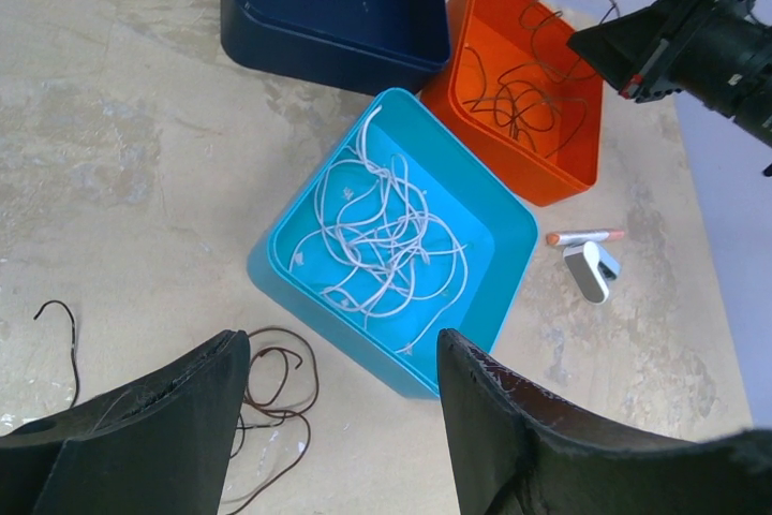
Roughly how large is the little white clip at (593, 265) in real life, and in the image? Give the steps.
Physical size ~ 5.8 cm
Endpoints: (582, 245), (608, 293)
Apparent size = sqrt((608 - 582)**2 + (293 - 245)**2) = 55 px
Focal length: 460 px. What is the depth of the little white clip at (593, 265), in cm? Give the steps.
Distance from the camera = focal length * physical size / apparent size = 460 * 5.8 / 55 = 48.5 cm
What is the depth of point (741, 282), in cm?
63.2
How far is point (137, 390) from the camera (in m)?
0.09
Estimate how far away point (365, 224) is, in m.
0.39
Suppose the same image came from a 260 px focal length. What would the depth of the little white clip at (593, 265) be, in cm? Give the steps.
Distance from the camera = focal length * physical size / apparent size = 260 * 5.8 / 55 = 27.4 cm
